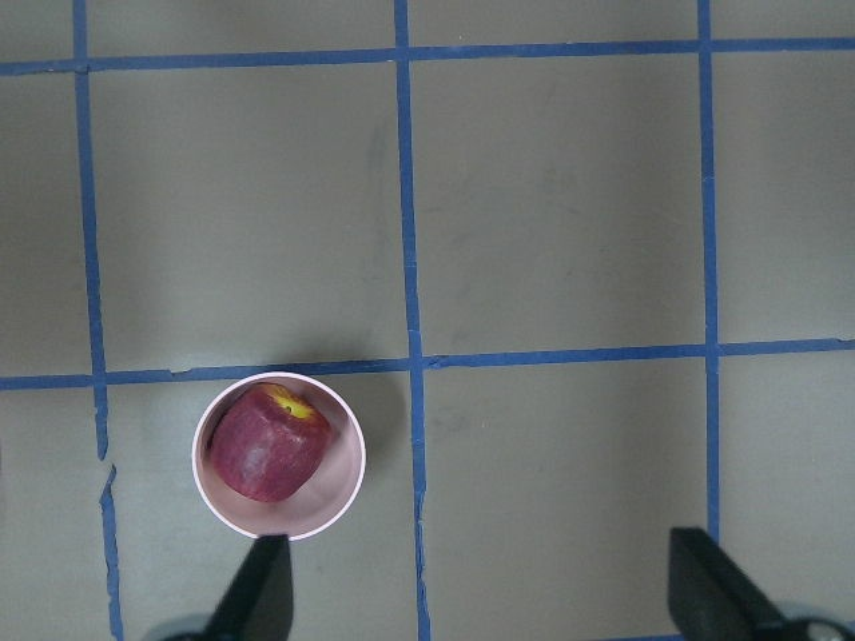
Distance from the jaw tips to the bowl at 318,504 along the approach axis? 304 mm
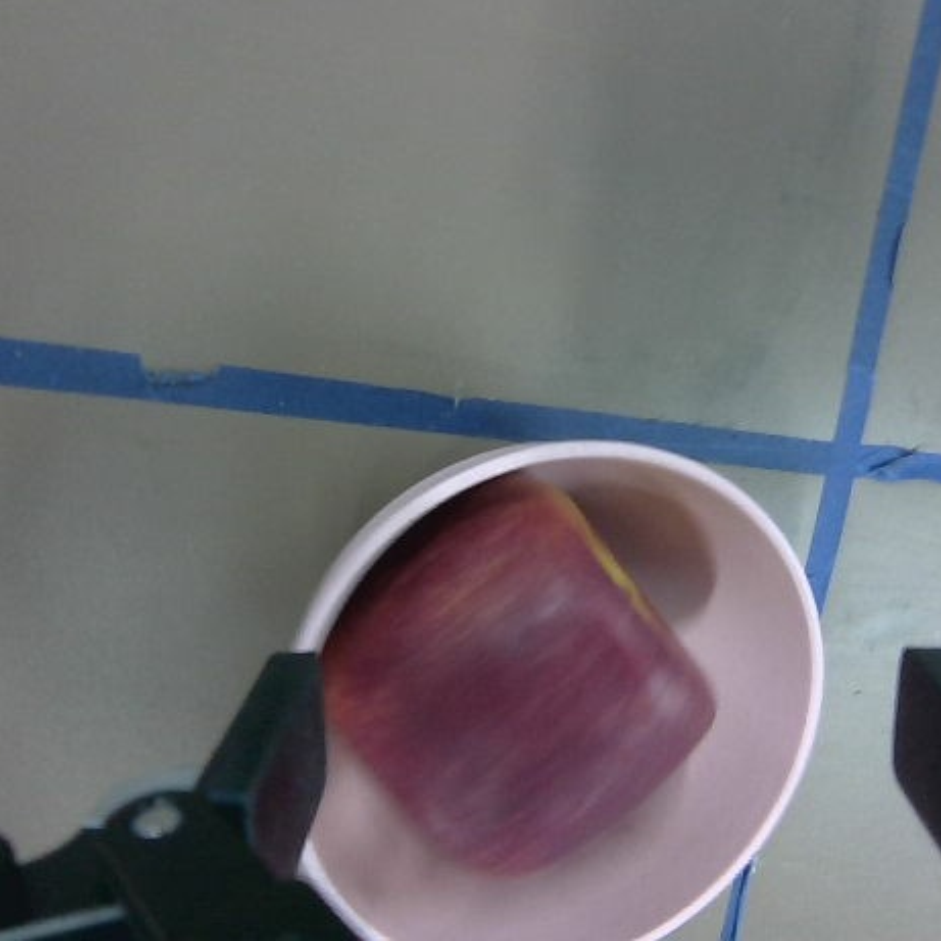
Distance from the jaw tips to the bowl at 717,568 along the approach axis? 74 mm
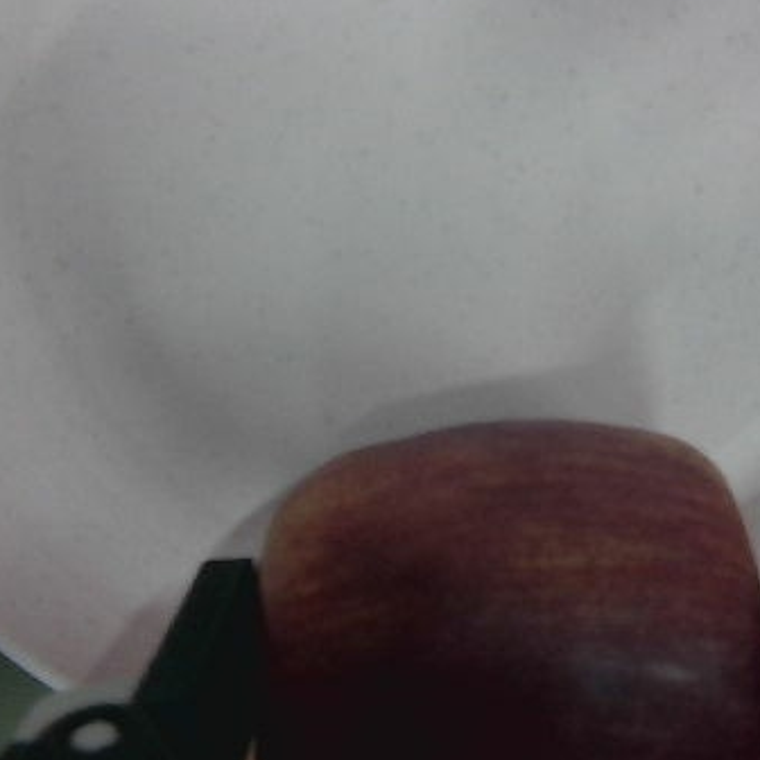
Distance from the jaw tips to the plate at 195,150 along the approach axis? 7 mm
